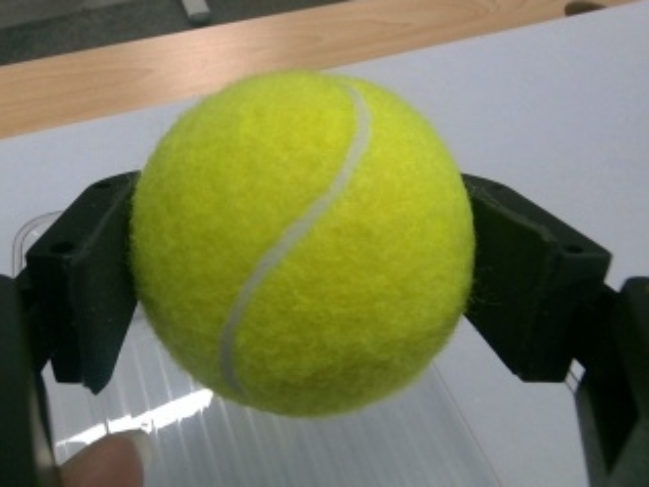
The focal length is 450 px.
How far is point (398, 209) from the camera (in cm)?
7.4
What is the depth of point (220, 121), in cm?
8.2
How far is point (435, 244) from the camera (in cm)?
7.8
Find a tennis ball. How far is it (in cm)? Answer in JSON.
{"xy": [304, 240], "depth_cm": 7.2}
